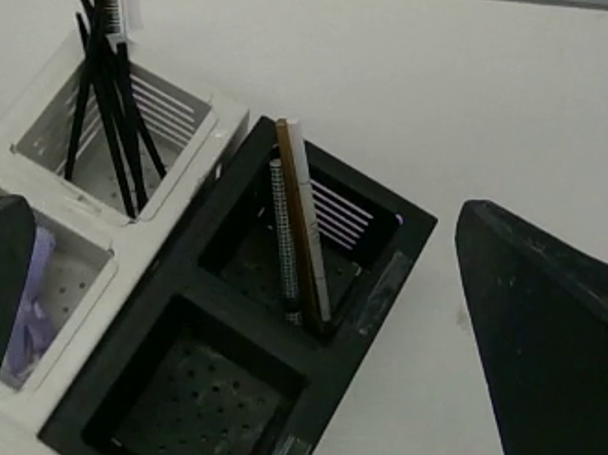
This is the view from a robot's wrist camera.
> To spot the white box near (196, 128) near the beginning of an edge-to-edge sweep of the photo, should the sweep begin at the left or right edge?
left
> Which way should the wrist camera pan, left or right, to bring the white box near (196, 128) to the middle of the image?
left
